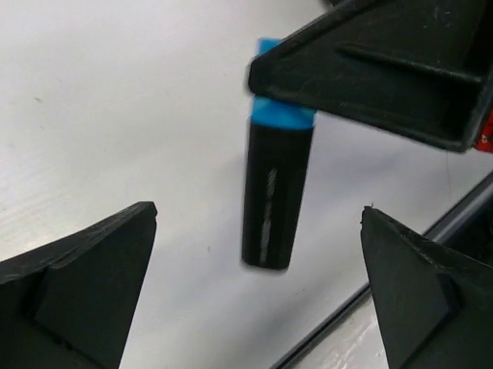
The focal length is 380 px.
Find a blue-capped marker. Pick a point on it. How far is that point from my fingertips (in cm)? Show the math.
Where the fingertips would meet: pixel (255, 214), depth ≈ 14.9 cm
Blue-capped marker: pixel (281, 125), depth ≈ 14.3 cm
Ahead = object depth - fingertip depth = 14.3 - 14.9 = -0.6 cm
Right of the fingertips ≈ 1.0 cm
Down from the fingertips ≈ -3.4 cm
Straight-line distance = √(ahead² + right² + down²) = √((-0.6)² + 1.0² + (-3.4)²) = 3.6 cm
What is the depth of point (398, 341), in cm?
10.4
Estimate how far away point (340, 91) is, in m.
0.138
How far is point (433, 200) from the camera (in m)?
0.423
